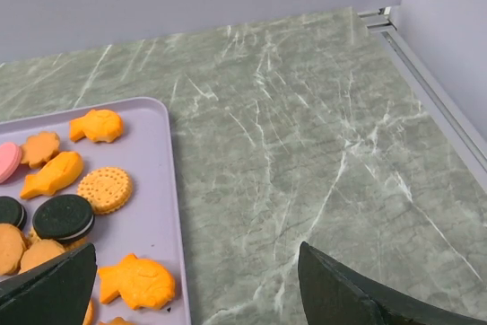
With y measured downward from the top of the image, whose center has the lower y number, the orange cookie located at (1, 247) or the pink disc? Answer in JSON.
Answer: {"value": "the pink disc"}
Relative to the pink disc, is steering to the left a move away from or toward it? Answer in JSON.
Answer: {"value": "toward"}
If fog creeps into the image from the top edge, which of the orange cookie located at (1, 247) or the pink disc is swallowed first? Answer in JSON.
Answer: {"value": "the pink disc"}
